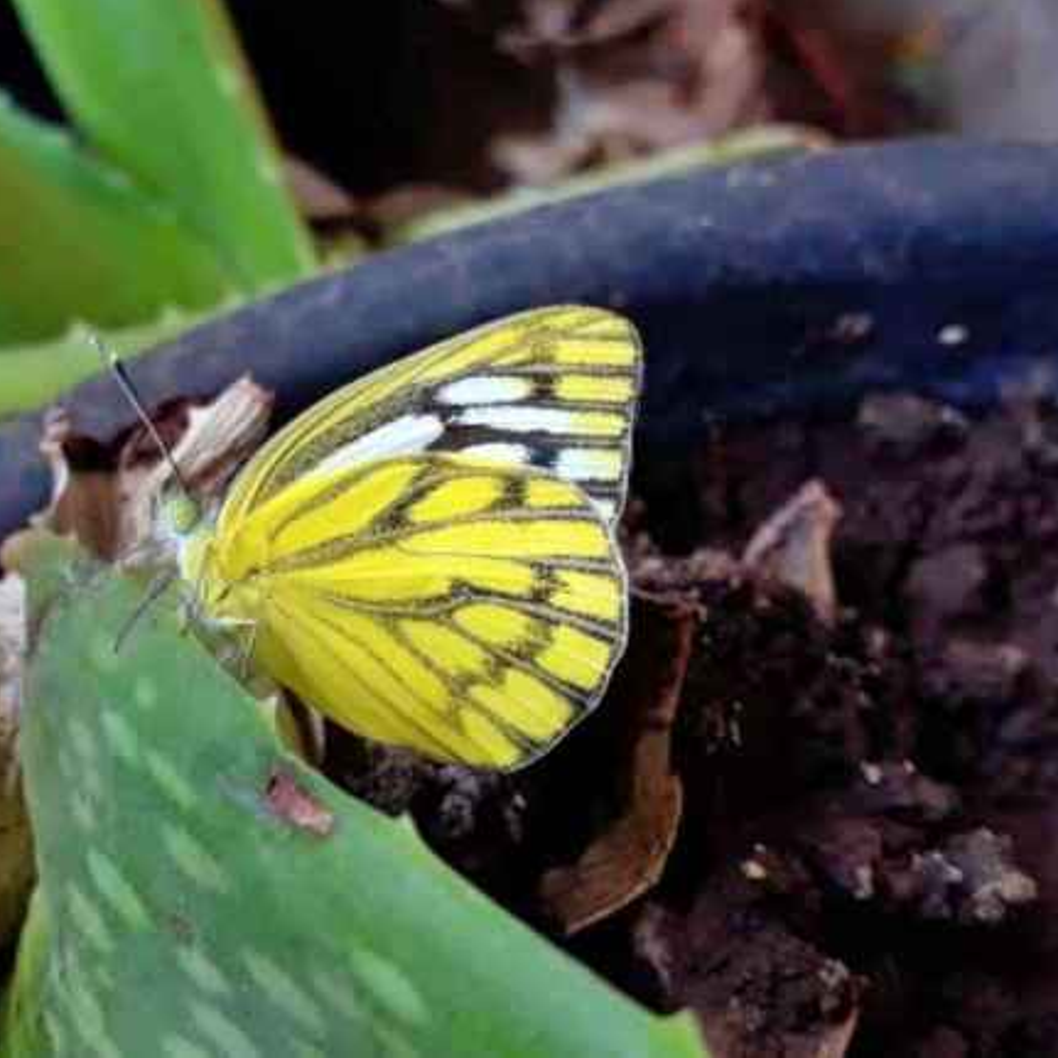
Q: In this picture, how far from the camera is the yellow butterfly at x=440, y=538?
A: Roughly 0.208 m.
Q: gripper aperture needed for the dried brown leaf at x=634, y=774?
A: Roughly 0.008 m.
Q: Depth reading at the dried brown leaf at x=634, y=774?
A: Roughly 0.220 m.
